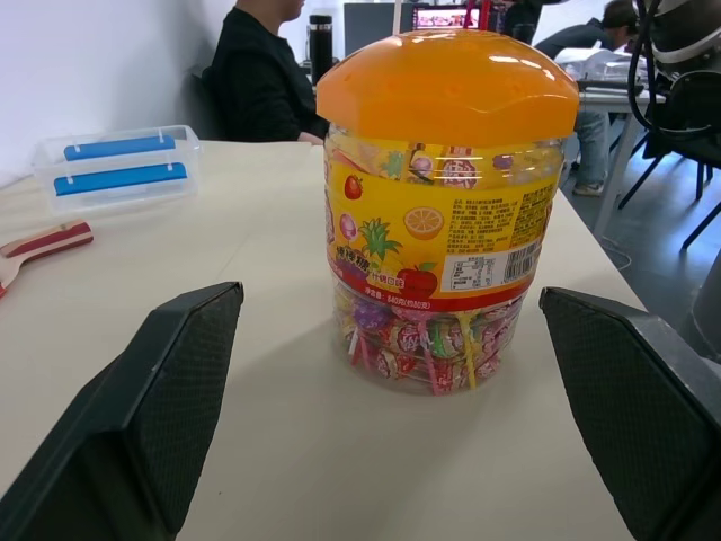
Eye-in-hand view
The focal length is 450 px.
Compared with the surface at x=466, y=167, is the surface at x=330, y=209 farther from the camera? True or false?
True.

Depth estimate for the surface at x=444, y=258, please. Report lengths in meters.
0.209

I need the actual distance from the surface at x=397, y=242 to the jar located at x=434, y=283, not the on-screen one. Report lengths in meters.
0.027

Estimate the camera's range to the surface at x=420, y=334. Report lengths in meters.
0.238

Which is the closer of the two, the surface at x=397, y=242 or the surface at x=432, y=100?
surface at x=432, y=100

